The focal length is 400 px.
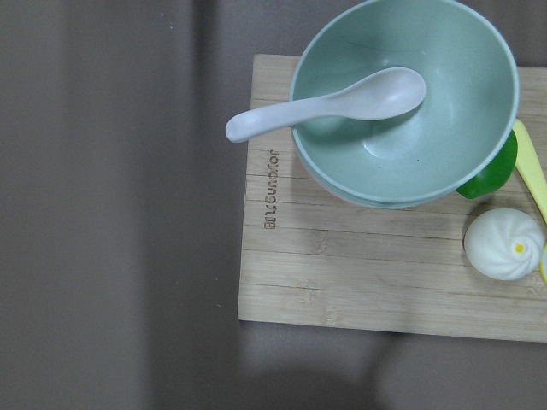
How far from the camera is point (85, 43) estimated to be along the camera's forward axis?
1.215ft

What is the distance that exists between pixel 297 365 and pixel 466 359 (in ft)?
0.497

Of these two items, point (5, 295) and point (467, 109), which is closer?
point (467, 109)

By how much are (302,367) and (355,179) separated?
0.192 m

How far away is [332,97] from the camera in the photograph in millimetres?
266

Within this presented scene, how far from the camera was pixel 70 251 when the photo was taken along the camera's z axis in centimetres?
37.2

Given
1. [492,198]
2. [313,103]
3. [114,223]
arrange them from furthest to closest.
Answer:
[114,223], [492,198], [313,103]

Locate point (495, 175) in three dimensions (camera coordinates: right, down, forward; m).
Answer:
(0.167, -0.021, 0.299)

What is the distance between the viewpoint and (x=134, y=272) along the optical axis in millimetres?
369

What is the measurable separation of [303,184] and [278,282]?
0.294 feet

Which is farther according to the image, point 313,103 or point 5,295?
point 5,295

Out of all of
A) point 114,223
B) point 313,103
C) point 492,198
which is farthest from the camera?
point 114,223

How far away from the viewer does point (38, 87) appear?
0.373m

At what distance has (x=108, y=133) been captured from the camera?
369 mm

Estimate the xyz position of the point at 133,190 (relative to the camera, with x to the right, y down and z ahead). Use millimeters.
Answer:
(-131, -12, 369)

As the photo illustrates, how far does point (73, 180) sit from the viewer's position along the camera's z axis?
37.1cm

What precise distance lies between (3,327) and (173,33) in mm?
322

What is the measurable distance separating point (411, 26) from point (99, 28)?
280 mm

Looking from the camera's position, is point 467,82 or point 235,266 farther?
point 235,266

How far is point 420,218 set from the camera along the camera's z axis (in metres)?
0.345

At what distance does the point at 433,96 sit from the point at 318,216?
133mm

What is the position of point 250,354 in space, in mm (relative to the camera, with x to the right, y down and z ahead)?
(-22, 140, 365)

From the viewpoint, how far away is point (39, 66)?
1.223 ft
